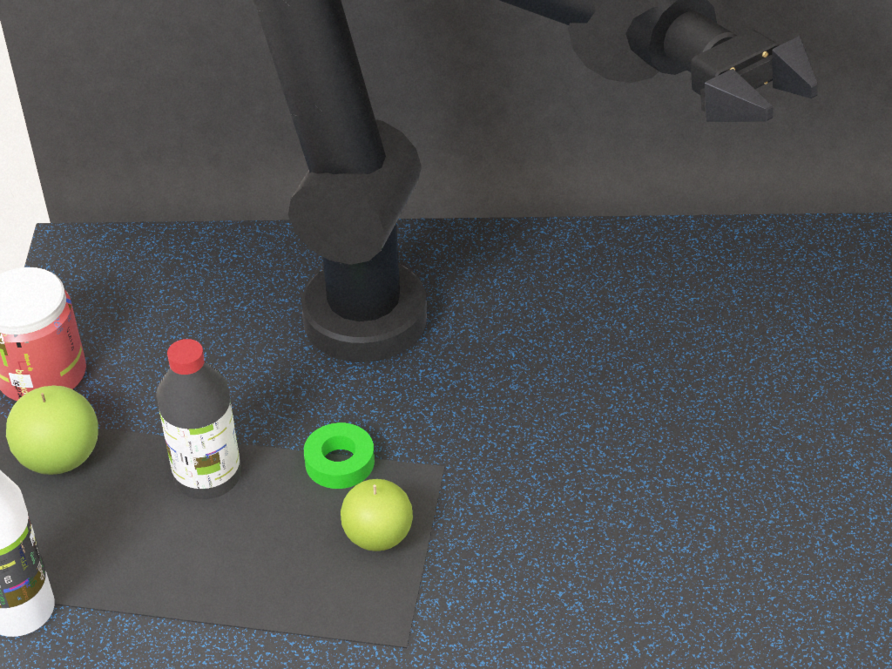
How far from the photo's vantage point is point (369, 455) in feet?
4.877

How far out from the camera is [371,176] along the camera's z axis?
147.4 centimetres

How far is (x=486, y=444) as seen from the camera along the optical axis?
1.521 m

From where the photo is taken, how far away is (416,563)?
55.96 inches

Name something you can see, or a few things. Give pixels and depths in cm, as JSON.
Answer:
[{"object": "bottle", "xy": [198, 423], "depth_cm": 140.7}, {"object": "jar", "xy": [37, 334], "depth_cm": 150.6}]

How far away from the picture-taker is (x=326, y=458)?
1.484 metres

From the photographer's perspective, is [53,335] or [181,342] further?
[53,335]

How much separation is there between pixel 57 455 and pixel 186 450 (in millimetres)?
123

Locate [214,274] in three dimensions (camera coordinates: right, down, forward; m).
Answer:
(-0.242, -0.062, 1.696)

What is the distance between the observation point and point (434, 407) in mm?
1556

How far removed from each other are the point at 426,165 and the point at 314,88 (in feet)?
1.335

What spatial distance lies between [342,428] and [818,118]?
642 mm

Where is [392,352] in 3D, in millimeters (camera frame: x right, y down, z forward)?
(-53, 18, 1595)

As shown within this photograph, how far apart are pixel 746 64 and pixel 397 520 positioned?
1.586 feet

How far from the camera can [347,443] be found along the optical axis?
4.954ft

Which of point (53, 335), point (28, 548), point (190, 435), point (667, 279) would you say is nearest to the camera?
point (28, 548)

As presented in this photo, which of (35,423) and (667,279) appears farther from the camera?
(667,279)

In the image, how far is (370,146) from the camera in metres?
1.466
